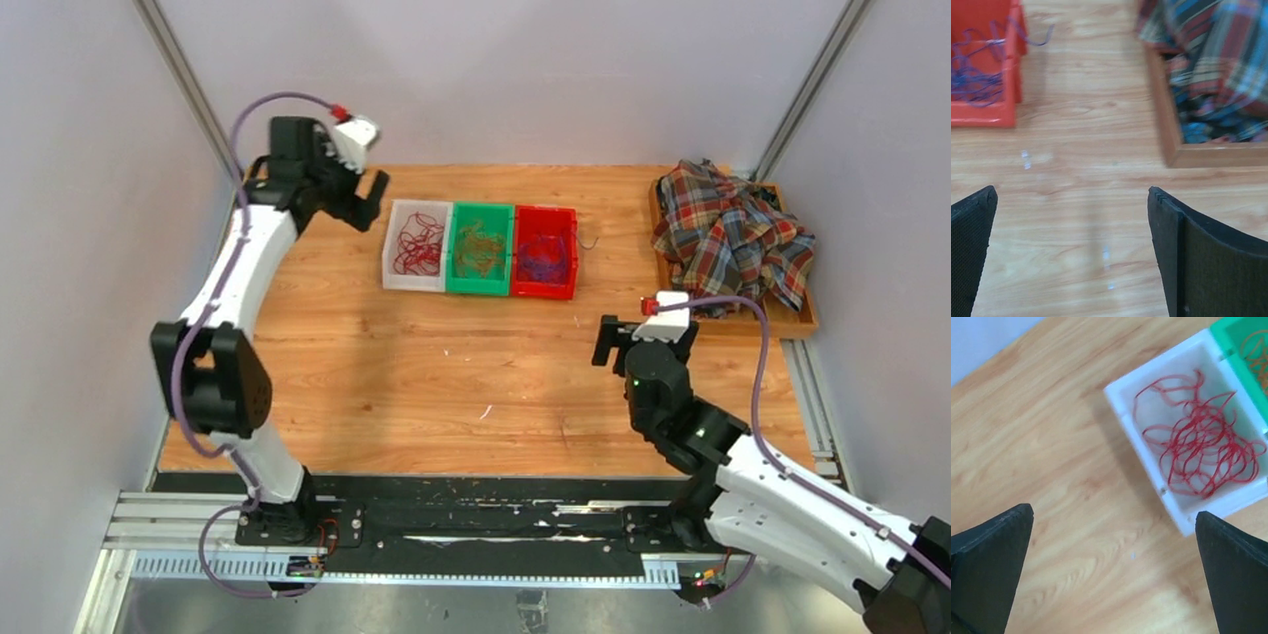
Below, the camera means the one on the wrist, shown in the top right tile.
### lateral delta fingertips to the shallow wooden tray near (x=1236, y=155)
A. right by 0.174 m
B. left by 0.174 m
A.

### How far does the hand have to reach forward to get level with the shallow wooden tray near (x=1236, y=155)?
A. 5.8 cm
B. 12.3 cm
B.

